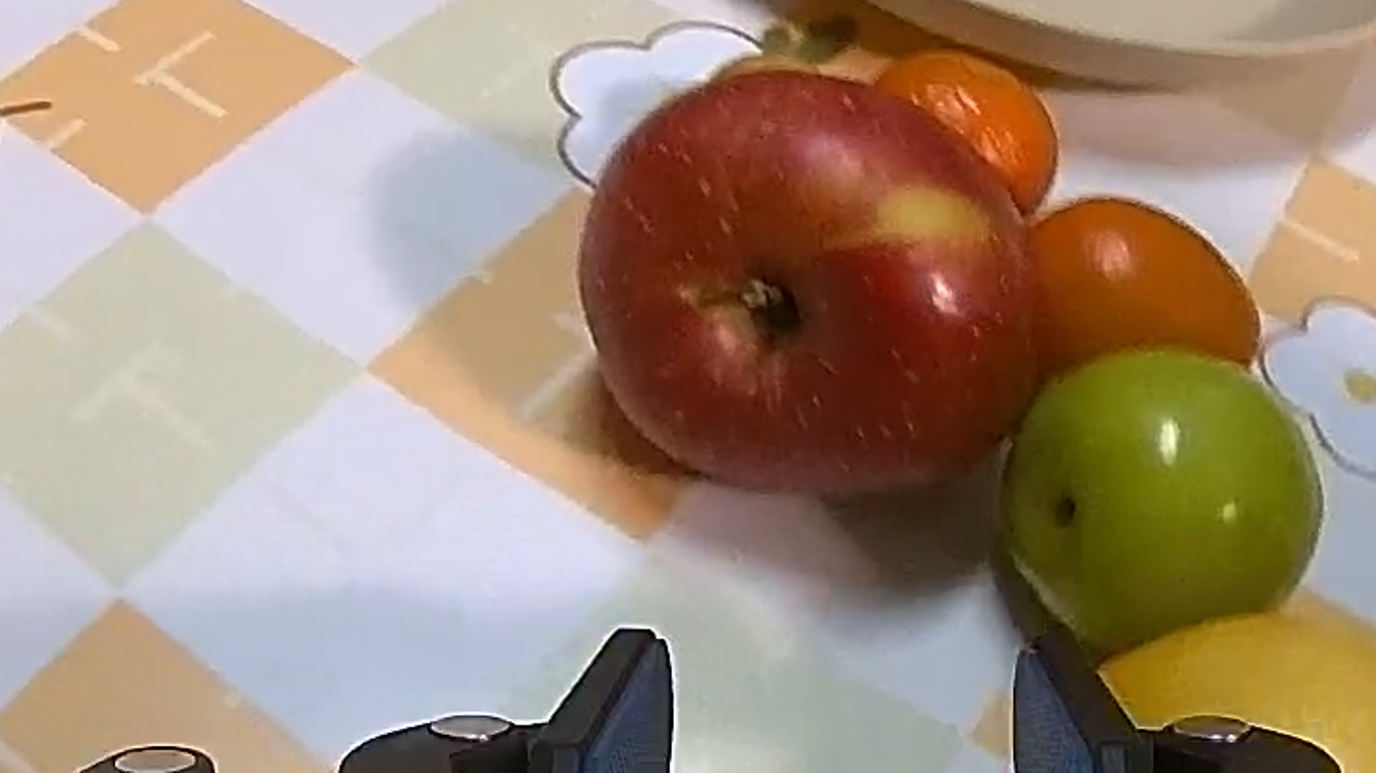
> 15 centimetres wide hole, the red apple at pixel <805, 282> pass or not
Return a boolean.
True
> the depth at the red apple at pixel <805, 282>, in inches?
7.5 inches
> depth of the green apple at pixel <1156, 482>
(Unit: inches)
7.5 inches
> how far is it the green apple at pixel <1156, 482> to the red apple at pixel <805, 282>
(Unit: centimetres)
5.4 centimetres
